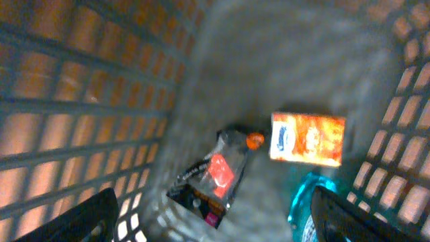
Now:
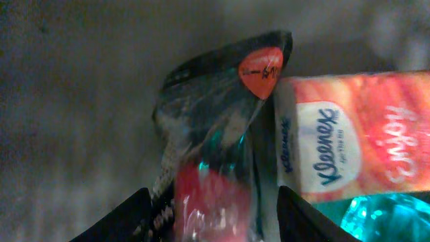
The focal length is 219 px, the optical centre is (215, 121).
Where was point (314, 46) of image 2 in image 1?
[295, 100]
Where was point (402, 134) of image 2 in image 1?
[313, 138]
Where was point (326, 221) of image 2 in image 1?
on the gripper
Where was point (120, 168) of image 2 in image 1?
[208, 133]
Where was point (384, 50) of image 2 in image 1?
[329, 106]
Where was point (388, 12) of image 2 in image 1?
[332, 90]
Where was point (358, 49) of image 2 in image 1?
[316, 104]
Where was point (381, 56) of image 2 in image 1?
[327, 108]
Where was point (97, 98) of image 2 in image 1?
[206, 106]
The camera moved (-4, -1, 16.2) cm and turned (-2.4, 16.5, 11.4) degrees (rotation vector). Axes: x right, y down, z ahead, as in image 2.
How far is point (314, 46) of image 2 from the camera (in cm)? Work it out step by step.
Same point in image 1: (295, 100)
Lens distortion: small
Without the rotation = (295, 100) rotated by (2.4, -16.5, -11.4) degrees = (223, 84)
Parallax in x = 223 - 314 = -91 px
Pixels from centre = 223 - 215 = 8 px
Depth = (focal length * move right - pixels from centre * move ahead) / parallax = (219 * (-4) - 8 * 16.2) / (-91) = (-876 - 129.6) / (-91) = -1005.6 / (-91) = 11.1 cm
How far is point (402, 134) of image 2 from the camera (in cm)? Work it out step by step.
Same point in image 1: (313, 138)
Lens distortion: small
Without the rotation = (313, 138) rotated by (2.4, -16.5, -11.4) degrees = (245, 116)
Parallax in x = 245 - 402 = -157 px
Pixels from centre = 245 - 215 = 30 px
Depth = (focal length * move right - pixels from centre * move ahead) / parallax = (219 * (-4) - 30 * 16.2) / (-157) = (-876 - 486) / (-157) = -1362 / (-157) = 8.7 cm
